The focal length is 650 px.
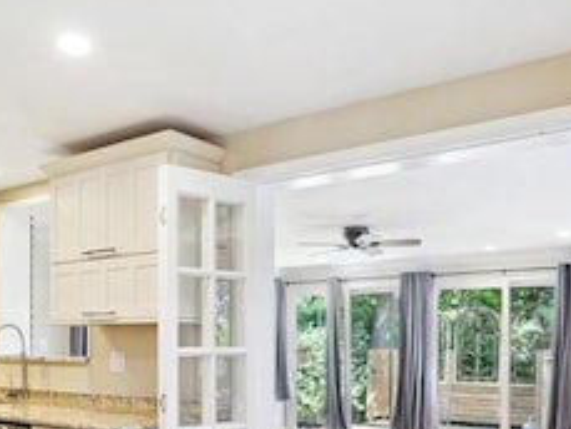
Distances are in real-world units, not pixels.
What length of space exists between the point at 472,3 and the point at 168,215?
1.46 metres

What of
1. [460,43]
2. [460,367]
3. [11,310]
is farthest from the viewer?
[460,367]

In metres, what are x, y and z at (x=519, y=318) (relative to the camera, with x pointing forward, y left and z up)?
(7.25, -2.70, -1.21)

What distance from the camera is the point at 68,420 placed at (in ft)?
9.94

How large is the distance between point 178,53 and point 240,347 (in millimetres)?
1333

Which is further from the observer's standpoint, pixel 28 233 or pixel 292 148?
pixel 28 233

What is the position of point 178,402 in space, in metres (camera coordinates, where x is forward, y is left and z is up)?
(2.79, 0.47, -0.84)

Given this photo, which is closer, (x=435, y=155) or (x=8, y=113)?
(x=435, y=155)

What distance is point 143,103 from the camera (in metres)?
3.06

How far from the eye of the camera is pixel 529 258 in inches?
279

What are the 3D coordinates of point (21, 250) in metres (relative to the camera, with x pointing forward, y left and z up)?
(4.72, 1.83, -0.30)

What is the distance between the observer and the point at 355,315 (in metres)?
8.49

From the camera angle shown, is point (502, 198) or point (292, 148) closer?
point (292, 148)

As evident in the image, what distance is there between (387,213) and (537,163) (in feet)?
5.10

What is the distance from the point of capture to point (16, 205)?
4621mm

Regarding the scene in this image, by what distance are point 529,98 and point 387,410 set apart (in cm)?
650

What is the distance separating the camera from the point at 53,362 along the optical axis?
13.6 ft

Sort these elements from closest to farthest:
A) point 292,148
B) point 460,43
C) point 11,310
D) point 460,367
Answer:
point 460,43, point 292,148, point 11,310, point 460,367

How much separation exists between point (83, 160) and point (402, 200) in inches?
88.0

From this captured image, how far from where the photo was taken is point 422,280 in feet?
25.5

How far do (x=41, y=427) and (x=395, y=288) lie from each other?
18.9 ft

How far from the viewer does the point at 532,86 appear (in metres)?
2.48

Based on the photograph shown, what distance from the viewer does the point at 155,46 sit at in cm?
249
